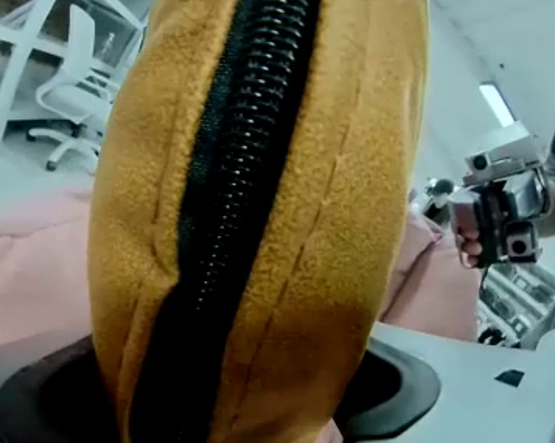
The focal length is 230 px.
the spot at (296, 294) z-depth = 2.9 in
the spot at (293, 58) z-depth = 2.8 in
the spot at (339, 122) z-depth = 2.9 in
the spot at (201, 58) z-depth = 2.5 in
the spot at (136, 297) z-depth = 2.5 in
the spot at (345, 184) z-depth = 3.0 in
